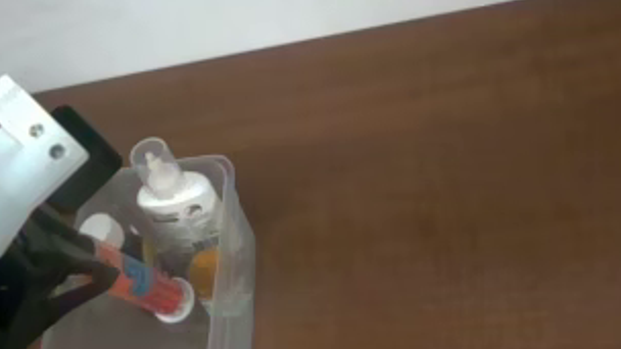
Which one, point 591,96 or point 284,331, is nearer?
point 284,331

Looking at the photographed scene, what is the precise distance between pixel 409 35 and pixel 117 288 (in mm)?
427

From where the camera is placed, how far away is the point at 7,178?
317mm

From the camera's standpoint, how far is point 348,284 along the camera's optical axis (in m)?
0.558

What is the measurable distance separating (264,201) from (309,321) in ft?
0.429

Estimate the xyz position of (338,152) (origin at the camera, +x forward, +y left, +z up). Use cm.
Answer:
(64.2, -2.6, 2.3)

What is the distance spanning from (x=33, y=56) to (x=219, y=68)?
0.226 m

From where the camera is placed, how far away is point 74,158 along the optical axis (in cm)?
31.7

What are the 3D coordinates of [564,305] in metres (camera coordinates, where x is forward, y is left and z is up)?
(0.506, -0.187, -0.095)

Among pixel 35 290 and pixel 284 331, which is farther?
pixel 284 331

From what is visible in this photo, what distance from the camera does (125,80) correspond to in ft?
2.571

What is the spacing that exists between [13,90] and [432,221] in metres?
0.366

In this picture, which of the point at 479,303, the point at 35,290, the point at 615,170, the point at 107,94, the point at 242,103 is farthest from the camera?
the point at 107,94

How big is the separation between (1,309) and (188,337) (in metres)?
0.262

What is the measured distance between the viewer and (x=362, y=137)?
64.5 centimetres

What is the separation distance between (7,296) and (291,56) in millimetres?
480

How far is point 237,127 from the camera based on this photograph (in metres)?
0.693

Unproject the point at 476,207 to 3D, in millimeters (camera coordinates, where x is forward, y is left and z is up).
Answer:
(570, -140, -26)

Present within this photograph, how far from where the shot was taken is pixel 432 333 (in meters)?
0.517

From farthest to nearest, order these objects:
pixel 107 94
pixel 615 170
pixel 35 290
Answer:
pixel 107 94
pixel 615 170
pixel 35 290

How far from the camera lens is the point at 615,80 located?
612 mm

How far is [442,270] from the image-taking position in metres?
0.546

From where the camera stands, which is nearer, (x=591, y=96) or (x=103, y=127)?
(x=591, y=96)
